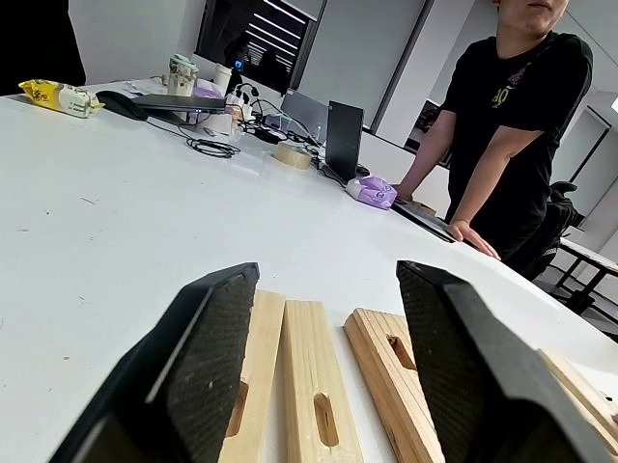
> How far away does the seat board seen at <392, 381> sit from the point where this was shot?
20.3 cm, roughly.
> How far away does pixel <104, 159> sit from the point where this was shot?
39.3 cm, roughly.
> How far away does pixel <270, 354> sit from the point where this was shot?
18.5 cm, roughly.
